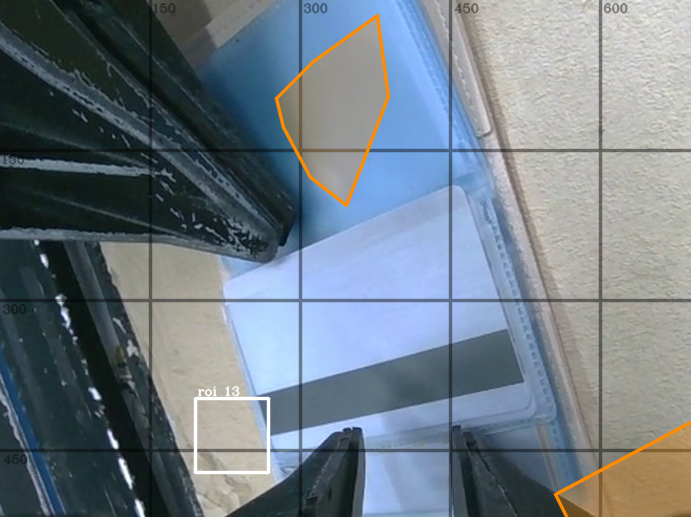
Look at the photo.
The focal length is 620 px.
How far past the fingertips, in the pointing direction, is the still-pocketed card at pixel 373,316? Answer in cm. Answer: 2.8 cm
